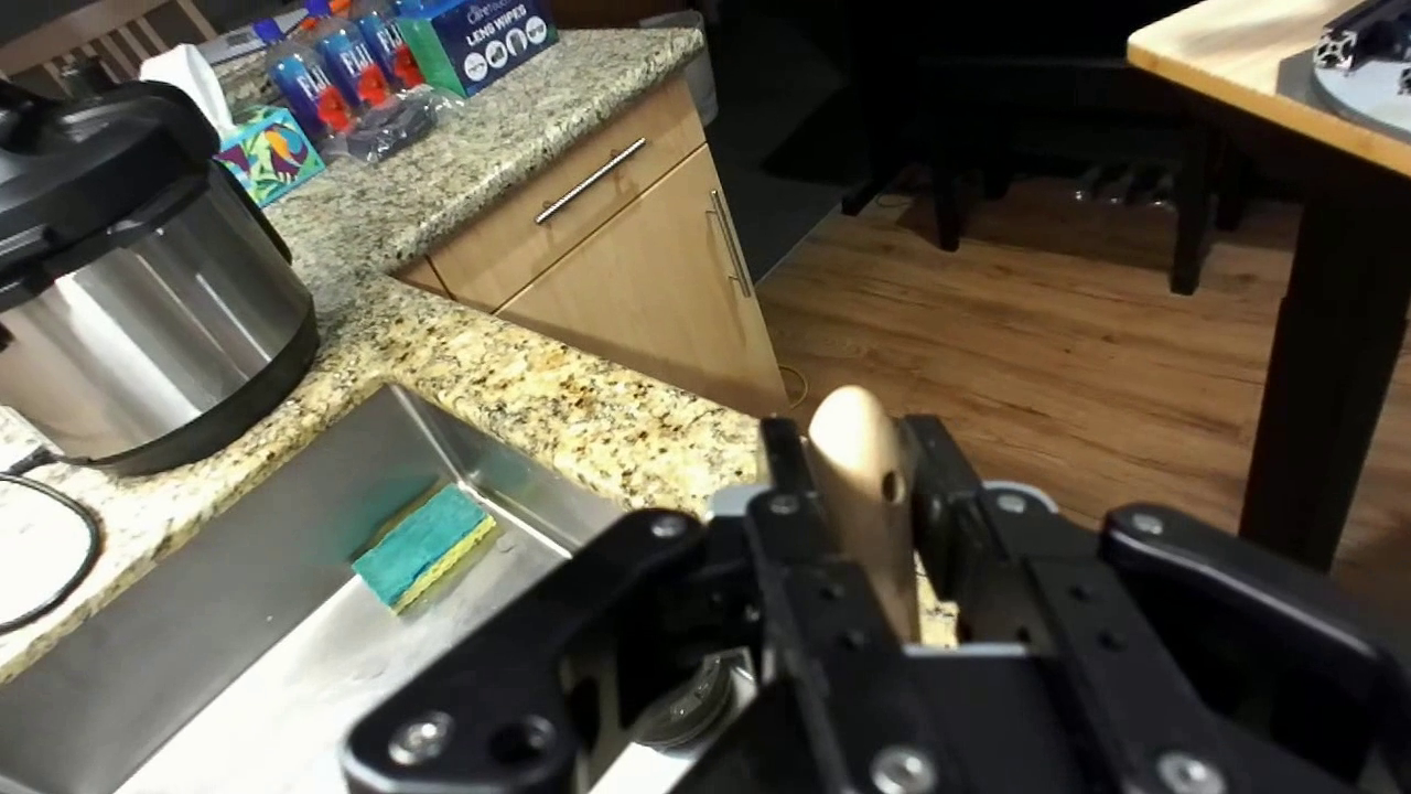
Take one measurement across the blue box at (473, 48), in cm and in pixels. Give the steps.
Actual size ≈ 18.9 cm
Edge pixels: (410, 48), (545, 48)
Size in pixels = 545 − 410 = 135 px
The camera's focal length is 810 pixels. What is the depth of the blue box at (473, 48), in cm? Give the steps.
Depth = focal length × actual size / size in pixels = 810 × 18.9 / 135 = 113.4 cm
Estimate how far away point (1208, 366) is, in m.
1.479
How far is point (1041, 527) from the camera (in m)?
0.121
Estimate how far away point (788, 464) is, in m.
0.144
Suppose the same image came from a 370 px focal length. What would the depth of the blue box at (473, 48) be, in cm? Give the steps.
Depth = focal length × actual size / size in pixels = 370 × 18.9 / 135 = 51.8 cm
